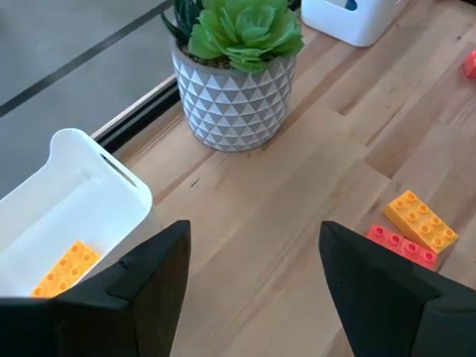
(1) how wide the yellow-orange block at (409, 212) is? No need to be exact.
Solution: 4 centimetres
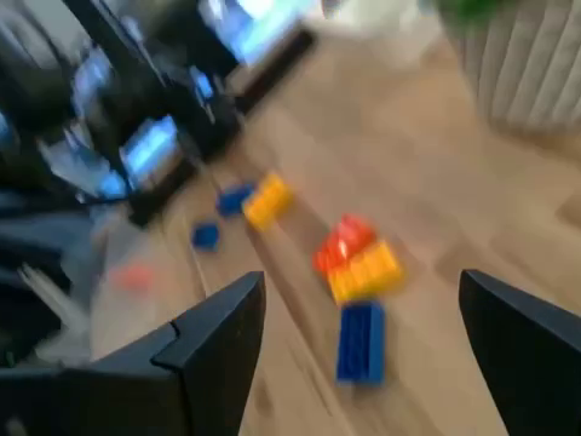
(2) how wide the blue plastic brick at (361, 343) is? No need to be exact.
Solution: 4 centimetres
